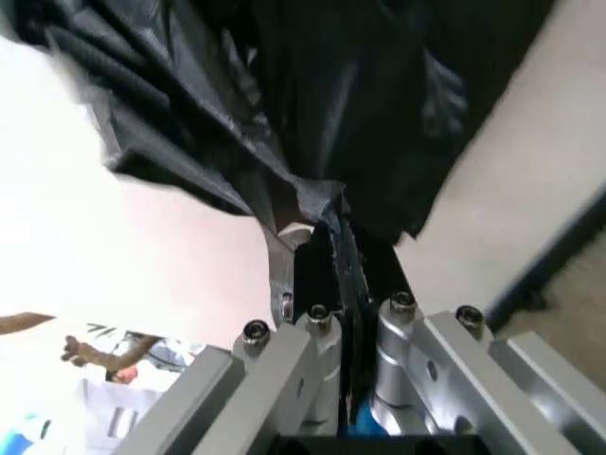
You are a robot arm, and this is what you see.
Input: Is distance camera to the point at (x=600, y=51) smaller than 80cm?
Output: Yes
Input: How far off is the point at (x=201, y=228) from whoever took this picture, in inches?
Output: 19in
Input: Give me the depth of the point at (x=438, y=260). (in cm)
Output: 50cm
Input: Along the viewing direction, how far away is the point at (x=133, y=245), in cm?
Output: 49cm
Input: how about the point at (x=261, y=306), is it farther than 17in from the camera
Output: Yes
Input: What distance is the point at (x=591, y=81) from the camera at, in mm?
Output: 338mm
